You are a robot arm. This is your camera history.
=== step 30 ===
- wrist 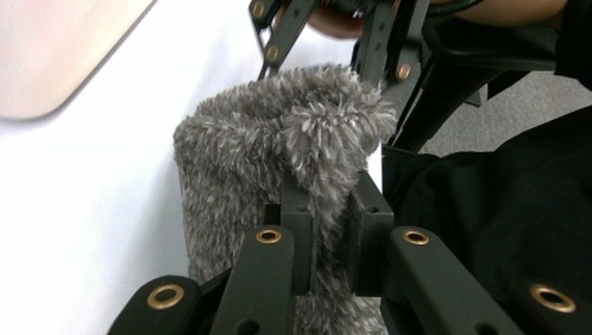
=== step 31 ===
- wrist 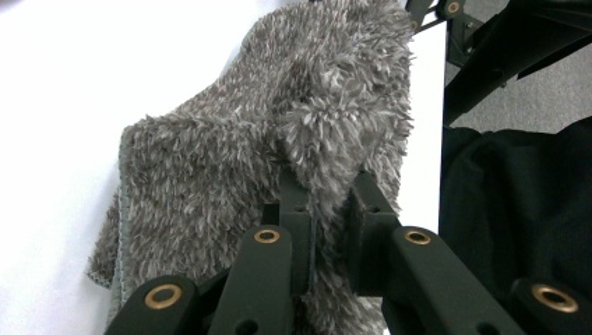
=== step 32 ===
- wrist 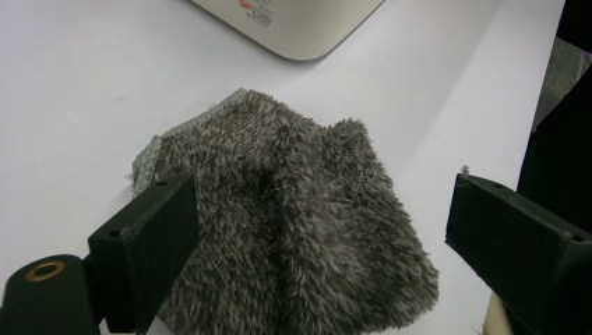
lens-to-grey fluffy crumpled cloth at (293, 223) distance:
109 millimetres
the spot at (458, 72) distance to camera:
258 millimetres
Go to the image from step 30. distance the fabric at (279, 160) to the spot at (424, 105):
474 millimetres
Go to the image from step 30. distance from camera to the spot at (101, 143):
242 millimetres
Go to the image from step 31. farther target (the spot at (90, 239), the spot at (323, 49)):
The spot at (90, 239)
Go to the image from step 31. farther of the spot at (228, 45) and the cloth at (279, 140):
The spot at (228, 45)
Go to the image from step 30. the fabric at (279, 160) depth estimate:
102 millimetres
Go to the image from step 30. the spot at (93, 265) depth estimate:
207 millimetres
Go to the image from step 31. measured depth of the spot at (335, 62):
99 millimetres
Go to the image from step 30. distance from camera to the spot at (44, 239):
206 millimetres
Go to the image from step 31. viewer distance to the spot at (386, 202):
81 millimetres
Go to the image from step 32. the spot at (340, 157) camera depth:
151 millimetres
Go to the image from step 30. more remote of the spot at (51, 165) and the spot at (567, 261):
The spot at (567, 261)
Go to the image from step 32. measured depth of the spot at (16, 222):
153 millimetres
